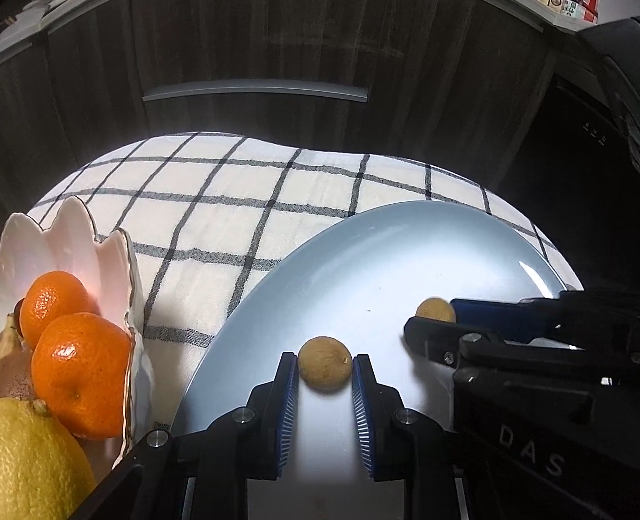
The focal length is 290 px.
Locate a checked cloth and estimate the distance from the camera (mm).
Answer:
[211,197], 208 mm

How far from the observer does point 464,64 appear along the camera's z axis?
0.474 meters

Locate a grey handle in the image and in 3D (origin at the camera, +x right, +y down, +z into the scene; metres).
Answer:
[253,89], at (-0.156, -0.409, 0.586)

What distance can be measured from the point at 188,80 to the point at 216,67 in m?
0.085

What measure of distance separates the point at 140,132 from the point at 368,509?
934 mm

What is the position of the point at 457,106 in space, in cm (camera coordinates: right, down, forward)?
(32.4, -37.9, 56.1)

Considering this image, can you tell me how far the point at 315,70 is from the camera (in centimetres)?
54.9

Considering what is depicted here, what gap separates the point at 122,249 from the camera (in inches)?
3.70

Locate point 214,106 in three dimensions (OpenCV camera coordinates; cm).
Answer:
(-26.6, -39.7, 62.0)

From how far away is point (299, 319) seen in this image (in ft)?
0.448

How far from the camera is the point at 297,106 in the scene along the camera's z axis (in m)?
0.621

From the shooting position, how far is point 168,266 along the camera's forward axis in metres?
0.165

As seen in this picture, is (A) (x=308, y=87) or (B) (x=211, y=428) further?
(A) (x=308, y=87)

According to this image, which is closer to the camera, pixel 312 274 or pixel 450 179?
pixel 312 274

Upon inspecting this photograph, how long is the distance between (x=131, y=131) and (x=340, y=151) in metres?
0.621

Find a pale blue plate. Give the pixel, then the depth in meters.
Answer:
(375, 262), 0.166 meters

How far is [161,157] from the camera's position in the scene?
24.6 centimetres

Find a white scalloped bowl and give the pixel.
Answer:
(71, 234)

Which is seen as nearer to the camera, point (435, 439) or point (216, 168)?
point (435, 439)

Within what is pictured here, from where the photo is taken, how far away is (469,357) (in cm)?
7.6

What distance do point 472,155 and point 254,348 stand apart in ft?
2.490

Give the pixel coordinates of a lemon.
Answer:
(15, 473)
